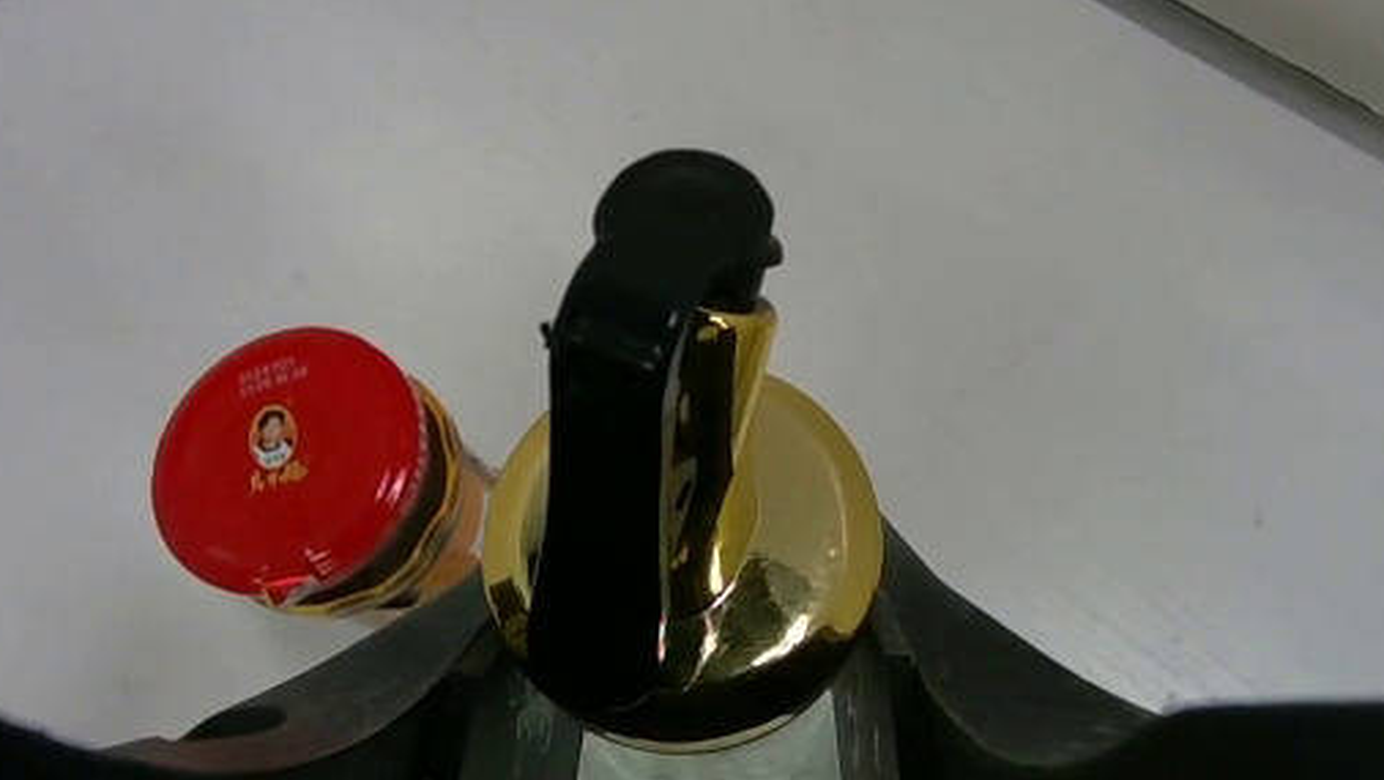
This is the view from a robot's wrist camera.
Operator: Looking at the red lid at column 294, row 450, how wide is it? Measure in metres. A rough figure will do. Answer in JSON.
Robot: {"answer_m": 0.06}
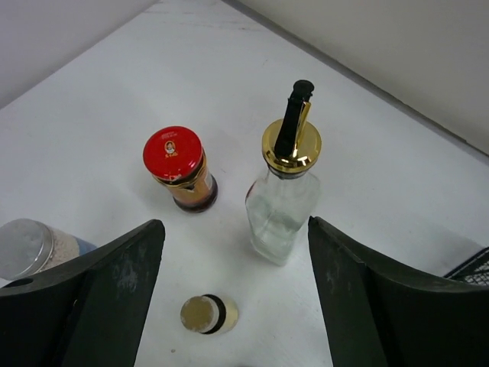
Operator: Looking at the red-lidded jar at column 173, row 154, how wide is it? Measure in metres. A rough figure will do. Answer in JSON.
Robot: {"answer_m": 0.06}
